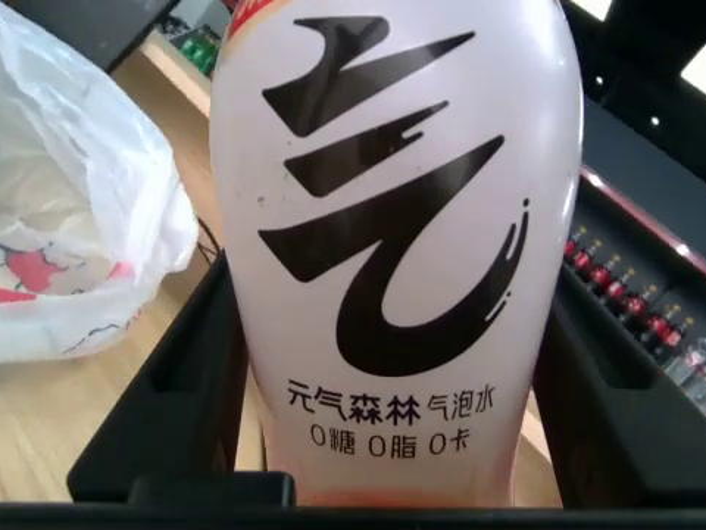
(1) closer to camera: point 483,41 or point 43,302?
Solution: point 483,41
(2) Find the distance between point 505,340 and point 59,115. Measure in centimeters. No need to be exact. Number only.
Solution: 42
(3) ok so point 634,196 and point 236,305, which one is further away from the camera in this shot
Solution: point 634,196
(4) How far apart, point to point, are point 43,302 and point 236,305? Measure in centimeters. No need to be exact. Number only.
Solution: 24
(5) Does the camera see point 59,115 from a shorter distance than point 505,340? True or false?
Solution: False
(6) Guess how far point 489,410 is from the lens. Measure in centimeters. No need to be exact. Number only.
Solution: 9
